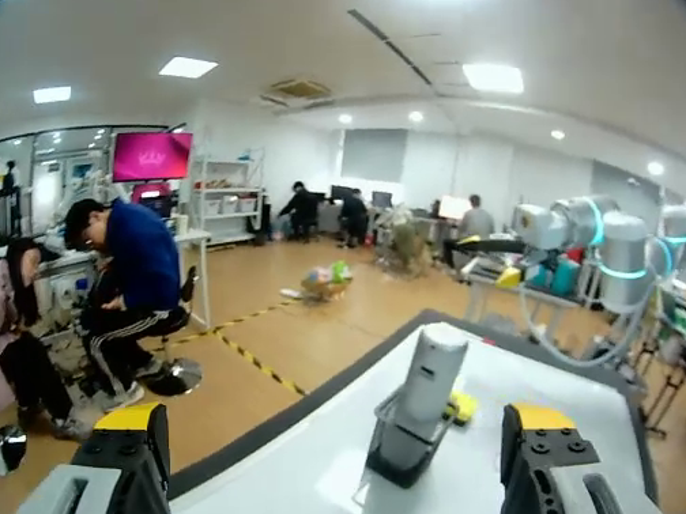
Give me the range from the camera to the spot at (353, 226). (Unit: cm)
529

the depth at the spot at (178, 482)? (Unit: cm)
21

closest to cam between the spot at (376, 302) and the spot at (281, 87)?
spot at (376, 302)

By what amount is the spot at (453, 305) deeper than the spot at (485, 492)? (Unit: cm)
280

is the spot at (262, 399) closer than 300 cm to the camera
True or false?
true

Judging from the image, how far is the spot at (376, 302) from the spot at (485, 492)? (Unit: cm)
268

